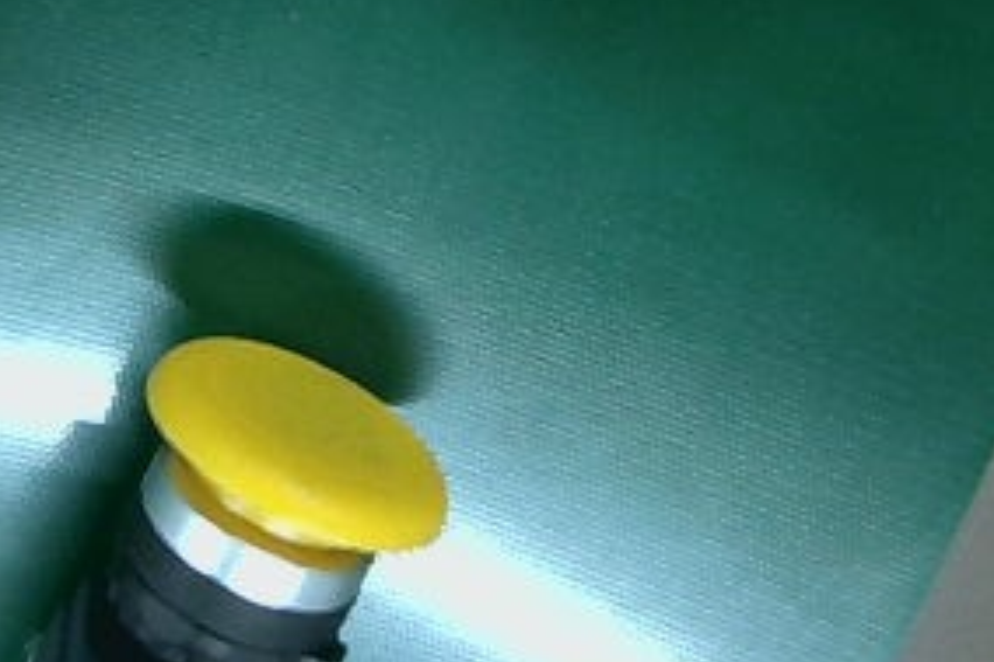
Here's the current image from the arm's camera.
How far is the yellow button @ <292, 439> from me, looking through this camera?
19 cm

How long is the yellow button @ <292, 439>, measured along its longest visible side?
4 cm

